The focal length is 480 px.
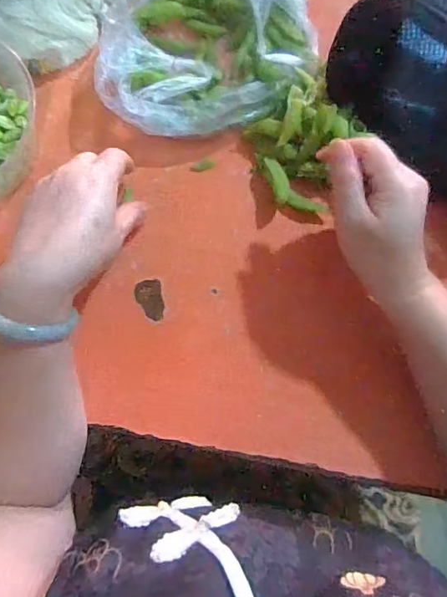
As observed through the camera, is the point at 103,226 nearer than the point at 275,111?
Yes

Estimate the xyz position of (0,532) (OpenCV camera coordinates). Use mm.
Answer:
(-147, 151, 335)

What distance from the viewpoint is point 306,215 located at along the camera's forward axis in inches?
16.31

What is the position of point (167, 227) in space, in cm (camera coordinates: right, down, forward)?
(-4.9, -6.3, 41.4)

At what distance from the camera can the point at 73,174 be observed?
326mm

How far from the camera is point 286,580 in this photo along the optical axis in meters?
0.285

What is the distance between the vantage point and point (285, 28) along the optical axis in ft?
1.362

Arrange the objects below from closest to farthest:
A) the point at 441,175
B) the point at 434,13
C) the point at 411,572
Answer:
the point at 411,572
the point at 434,13
the point at 441,175

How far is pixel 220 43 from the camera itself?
0.435 m

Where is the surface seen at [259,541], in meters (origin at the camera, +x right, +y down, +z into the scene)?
(0.021, 0.143, 0.308)

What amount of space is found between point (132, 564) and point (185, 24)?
43.5cm

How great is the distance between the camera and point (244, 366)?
1.337 ft

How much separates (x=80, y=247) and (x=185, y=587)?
20.0 cm

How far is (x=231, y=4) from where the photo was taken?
425 mm

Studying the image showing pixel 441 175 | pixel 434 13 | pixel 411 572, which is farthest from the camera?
pixel 441 175

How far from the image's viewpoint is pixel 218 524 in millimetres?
311

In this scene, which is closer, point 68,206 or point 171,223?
point 68,206

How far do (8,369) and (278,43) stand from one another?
0.357 metres

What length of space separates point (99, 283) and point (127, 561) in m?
0.204

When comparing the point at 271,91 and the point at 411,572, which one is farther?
the point at 271,91

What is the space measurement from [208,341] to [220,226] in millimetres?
99

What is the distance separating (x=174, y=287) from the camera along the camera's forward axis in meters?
0.409

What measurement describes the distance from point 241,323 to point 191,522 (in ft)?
0.504
